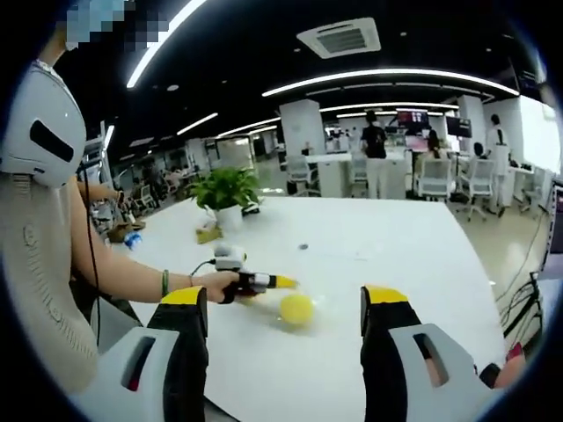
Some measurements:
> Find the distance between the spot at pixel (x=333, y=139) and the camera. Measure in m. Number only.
5.53
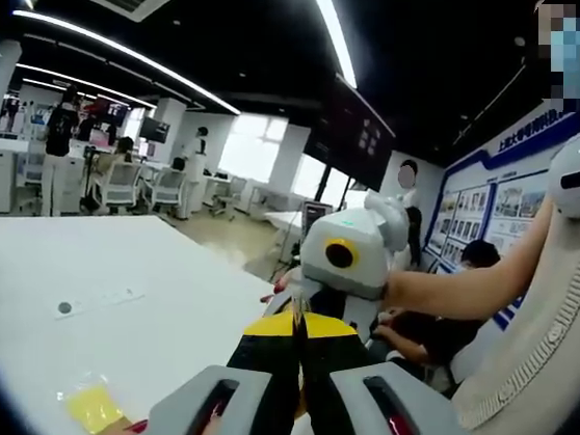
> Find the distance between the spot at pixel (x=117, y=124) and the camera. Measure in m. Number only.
2.28
